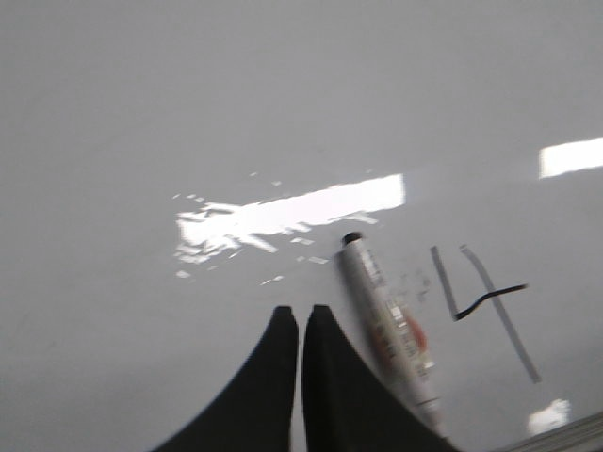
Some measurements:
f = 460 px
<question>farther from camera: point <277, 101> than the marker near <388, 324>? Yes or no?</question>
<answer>Yes.</answer>
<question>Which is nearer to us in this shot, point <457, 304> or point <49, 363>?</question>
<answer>Point <49, 363>.</answer>
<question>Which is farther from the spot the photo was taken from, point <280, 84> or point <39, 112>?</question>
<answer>Point <280, 84>.</answer>
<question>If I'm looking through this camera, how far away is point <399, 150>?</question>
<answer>14.0 inches.</answer>
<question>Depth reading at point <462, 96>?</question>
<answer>15.7 inches.</answer>
